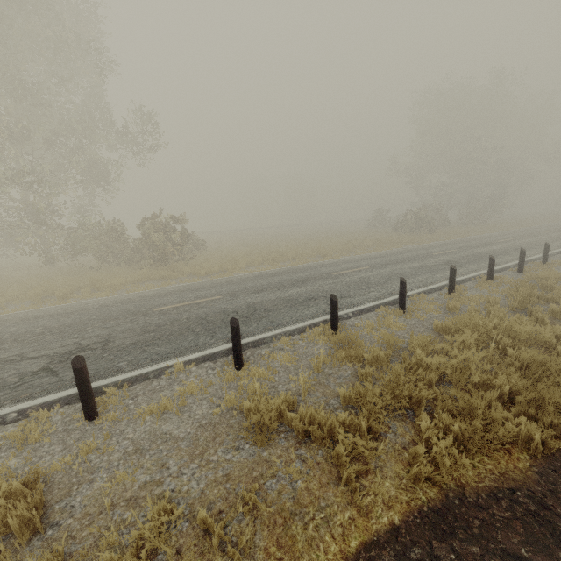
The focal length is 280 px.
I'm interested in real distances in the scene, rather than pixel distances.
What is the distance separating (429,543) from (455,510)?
0.53 metres

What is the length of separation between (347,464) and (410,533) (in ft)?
2.68

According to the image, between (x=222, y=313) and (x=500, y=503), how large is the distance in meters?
6.87

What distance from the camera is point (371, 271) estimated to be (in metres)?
12.7

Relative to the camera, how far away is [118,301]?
1043 cm

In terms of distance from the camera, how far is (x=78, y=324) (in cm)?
802

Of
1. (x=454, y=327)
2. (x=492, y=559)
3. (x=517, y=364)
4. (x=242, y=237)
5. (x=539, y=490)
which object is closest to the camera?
(x=492, y=559)

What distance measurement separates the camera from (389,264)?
1395 centimetres

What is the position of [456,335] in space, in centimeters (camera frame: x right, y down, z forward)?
(344, 107, 548)

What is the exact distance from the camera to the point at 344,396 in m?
4.48

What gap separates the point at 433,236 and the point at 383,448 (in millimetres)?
28168

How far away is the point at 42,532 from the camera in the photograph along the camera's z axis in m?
2.81

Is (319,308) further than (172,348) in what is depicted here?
Yes

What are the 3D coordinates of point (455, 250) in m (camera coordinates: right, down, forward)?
(10.56, -1.83, 16.94)

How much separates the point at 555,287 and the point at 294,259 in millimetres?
12680

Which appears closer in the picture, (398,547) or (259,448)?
(398,547)

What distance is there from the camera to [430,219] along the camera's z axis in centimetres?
2770

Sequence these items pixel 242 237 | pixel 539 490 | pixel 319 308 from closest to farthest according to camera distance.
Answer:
1. pixel 539 490
2. pixel 319 308
3. pixel 242 237

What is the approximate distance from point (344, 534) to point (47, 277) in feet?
67.0

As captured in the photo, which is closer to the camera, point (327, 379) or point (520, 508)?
point (520, 508)

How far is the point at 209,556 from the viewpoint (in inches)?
105

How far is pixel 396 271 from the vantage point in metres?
12.4
